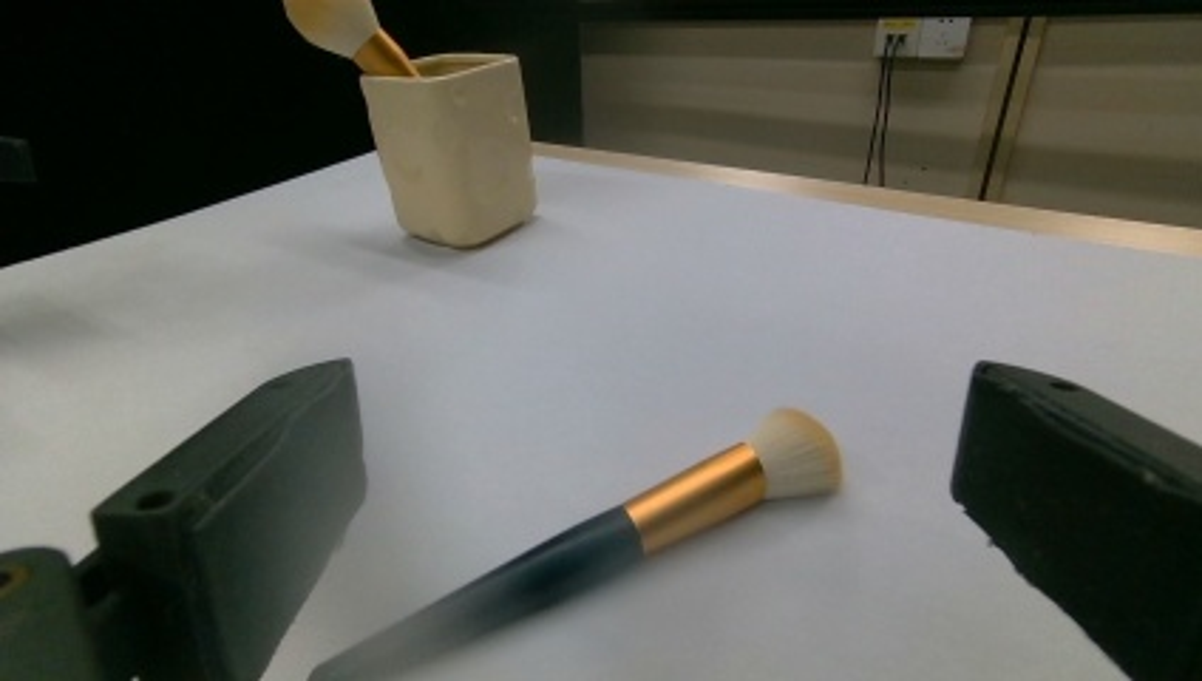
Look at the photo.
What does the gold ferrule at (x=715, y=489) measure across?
1.8 centimeters.
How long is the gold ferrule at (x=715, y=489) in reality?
4.4 centimeters.
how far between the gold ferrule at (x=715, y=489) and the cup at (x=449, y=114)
27.3 centimeters.
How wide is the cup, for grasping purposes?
9.5 centimeters.
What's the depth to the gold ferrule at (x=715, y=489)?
19.3 centimeters.
